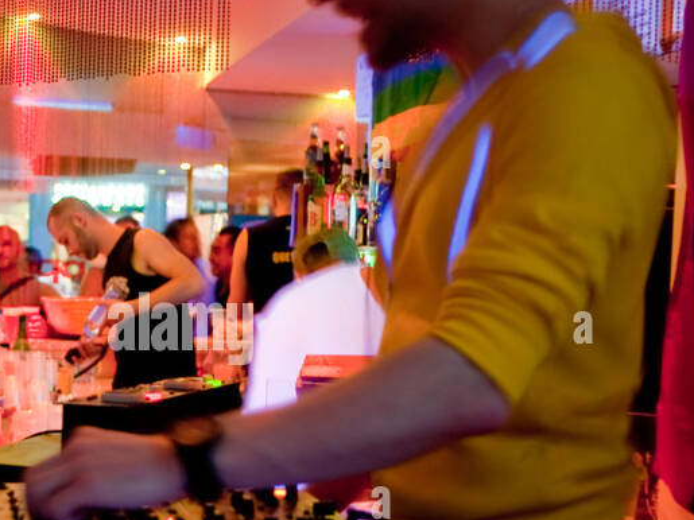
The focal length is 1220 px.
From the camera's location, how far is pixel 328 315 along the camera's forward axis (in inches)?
144

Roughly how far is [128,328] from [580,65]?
9.63ft

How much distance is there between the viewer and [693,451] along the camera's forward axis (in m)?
2.50

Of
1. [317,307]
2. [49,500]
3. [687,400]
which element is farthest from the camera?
[317,307]

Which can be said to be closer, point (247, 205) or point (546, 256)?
point (546, 256)

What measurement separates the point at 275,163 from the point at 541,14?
414 inches

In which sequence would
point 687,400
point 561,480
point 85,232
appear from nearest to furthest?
point 561,480, point 687,400, point 85,232

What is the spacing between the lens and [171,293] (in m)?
5.45

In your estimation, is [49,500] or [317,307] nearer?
[49,500]

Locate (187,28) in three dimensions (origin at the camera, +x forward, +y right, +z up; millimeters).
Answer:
(2895, -376, 537)

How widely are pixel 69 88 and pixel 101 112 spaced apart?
595mm

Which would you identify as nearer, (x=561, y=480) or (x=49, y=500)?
(x=49, y=500)

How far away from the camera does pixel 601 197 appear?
1.26m

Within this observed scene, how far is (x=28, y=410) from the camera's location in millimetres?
3237

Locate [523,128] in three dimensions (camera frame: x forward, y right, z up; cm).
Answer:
(130, 18, 13)

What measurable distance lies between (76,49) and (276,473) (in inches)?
78.3

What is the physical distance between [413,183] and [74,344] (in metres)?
3.82

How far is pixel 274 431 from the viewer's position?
1.13 meters

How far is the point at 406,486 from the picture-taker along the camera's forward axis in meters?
1.43

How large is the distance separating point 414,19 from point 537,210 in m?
0.34

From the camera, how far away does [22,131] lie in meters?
8.81

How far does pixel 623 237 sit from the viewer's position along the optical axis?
1.31m

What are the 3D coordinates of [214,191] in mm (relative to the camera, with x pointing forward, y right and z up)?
(13045, -1416, 720)
